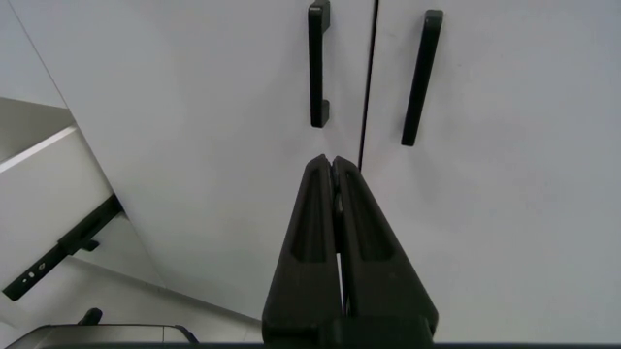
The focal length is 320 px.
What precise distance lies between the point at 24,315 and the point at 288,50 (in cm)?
95.0

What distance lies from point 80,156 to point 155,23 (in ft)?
0.92

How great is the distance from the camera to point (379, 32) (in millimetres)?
231

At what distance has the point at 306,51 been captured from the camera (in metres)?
0.26

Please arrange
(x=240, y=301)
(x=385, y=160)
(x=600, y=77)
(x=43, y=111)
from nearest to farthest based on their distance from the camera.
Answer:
(x=600, y=77) < (x=385, y=160) < (x=43, y=111) < (x=240, y=301)

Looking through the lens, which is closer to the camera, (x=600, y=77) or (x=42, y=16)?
(x=600, y=77)

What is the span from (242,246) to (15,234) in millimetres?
291

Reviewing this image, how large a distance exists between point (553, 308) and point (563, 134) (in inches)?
8.84

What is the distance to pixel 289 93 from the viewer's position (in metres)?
0.29

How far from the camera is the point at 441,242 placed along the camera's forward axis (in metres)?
0.34

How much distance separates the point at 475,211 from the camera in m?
0.31

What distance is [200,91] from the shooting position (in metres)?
0.32

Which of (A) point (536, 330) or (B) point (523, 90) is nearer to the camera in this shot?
(B) point (523, 90)

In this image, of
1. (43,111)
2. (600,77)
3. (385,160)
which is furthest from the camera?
(43,111)

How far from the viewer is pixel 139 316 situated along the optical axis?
74.3cm

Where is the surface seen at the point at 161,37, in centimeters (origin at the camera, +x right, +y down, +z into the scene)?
(-14.2, -13.5, 29.5)

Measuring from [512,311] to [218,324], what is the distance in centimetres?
58.4

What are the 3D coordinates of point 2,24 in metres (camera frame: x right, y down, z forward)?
(-0.348, -0.177, 0.352)

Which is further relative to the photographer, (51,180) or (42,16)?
(51,180)

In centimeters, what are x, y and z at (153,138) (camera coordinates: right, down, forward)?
(-19.7, -5.3, 39.2)

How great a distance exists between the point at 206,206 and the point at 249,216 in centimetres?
6.8

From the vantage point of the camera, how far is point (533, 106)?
233 millimetres

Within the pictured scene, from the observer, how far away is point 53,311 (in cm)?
77.3
